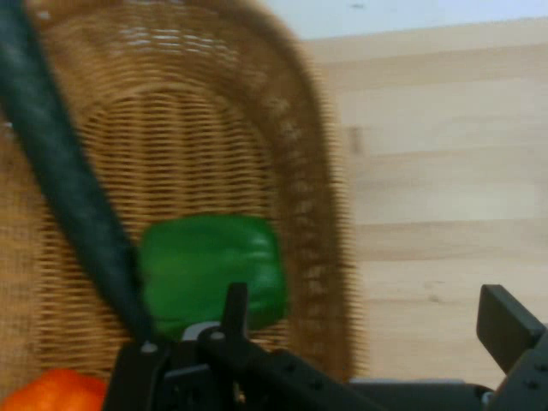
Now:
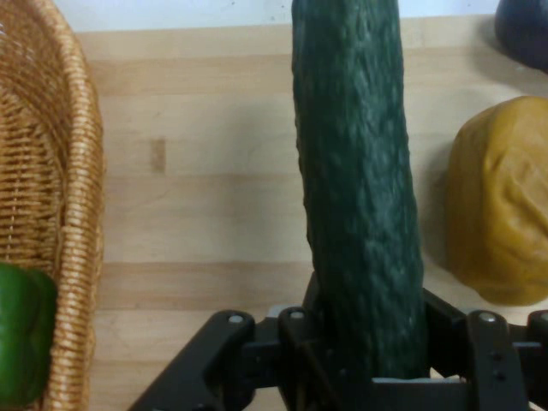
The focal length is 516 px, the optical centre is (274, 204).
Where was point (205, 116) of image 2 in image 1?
[392, 106]
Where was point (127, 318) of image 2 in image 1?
hidden
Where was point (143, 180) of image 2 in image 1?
[346, 160]
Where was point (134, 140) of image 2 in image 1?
hidden
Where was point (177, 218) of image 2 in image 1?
[378, 189]
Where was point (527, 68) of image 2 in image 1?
out of view
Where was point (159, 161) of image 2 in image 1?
[358, 144]
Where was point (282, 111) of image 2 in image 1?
[458, 98]
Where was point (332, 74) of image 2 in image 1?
out of view
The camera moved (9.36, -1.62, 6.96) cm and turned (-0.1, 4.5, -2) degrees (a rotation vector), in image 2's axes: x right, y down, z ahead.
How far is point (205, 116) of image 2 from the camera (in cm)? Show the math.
Match in image 1: (392, 106)
Lens distortion: small
Corrected for the turn = (392, 106) rotated by (0.1, -4.5, 2) degrees = (353, 110)
Shift in x = 353 - 205 = 148 px
Pixels from centre = 353 - 274 = 79 px
Depth = (focal length × move right - pixels from centre × move ahead) / shift = (516 × 9.36 - 79 × 6.96) / 148 = (4829.76 - 549.84) / 148 = 4279.92 / 148 = 28.9 cm
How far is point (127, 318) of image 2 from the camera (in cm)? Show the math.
Match in image 1: hidden, so can't triangulate
Depth ≈ 26.6 cm
